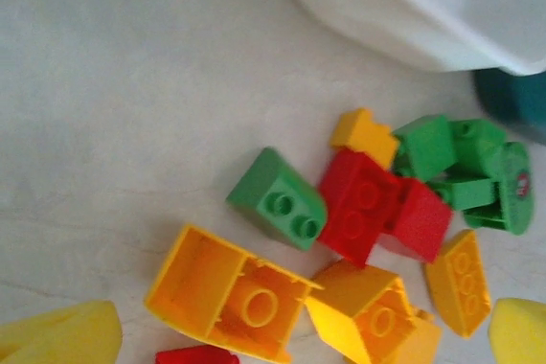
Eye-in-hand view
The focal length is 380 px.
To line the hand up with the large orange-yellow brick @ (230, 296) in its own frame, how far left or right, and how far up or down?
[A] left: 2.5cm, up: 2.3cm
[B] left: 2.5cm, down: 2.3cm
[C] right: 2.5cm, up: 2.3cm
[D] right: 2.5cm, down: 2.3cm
[B]
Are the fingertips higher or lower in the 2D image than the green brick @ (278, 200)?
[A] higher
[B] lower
[B]
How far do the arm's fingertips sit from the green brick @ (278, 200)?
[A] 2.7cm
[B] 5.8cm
[B]
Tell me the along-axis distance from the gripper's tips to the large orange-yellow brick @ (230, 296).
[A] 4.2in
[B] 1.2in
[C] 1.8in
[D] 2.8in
[B]
